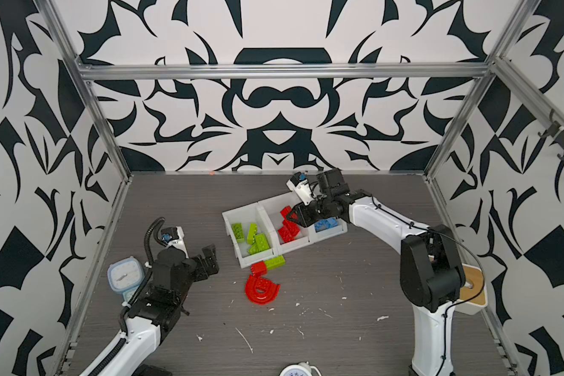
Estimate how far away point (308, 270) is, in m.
0.977
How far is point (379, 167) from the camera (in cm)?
129.1
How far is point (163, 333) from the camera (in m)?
0.602
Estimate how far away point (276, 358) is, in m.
0.821
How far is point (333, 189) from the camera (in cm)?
80.0
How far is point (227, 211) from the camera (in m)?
1.022
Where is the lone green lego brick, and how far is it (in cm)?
(237, 227), 104.4 cm
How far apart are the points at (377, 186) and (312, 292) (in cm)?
57.2
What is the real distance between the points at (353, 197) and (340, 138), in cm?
50.4
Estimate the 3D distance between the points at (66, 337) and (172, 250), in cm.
50.6
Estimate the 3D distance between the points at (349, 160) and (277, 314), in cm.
66.9
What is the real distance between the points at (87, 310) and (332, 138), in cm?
96.2
